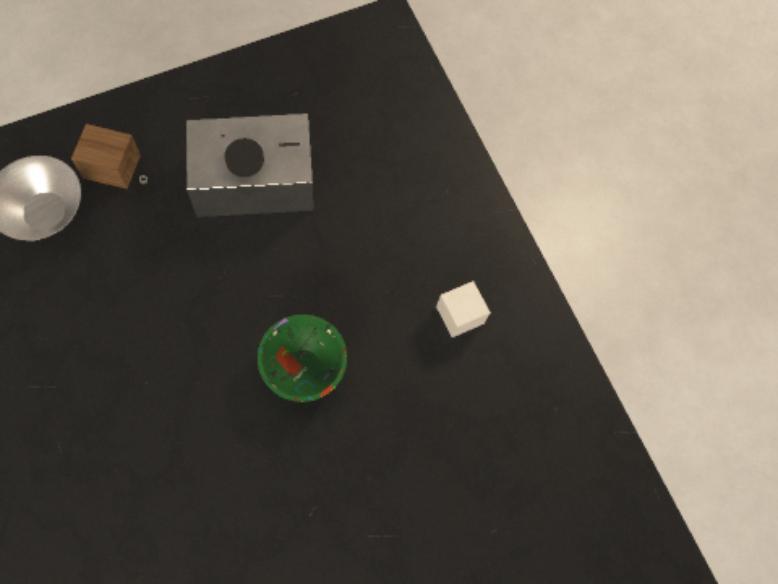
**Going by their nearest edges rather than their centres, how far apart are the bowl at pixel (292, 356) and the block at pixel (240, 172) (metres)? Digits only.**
0.151

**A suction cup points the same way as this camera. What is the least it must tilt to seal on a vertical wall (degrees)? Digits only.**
70

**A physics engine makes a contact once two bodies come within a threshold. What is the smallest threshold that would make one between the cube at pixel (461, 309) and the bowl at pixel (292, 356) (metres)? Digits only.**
0.126

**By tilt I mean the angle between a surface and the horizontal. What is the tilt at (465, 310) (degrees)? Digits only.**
1

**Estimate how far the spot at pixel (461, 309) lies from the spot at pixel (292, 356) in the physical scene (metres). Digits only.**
0.205

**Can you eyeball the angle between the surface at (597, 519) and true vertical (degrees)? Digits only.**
90

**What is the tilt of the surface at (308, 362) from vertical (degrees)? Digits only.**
89

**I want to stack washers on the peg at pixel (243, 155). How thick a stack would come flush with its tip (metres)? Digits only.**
0.011

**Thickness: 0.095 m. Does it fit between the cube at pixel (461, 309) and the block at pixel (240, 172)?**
yes

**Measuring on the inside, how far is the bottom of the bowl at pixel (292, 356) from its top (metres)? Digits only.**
0.038

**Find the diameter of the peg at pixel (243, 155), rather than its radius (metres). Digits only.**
0.046

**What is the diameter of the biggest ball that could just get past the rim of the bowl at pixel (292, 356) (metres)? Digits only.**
0.092

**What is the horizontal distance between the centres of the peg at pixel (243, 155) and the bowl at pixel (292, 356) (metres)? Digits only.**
0.243

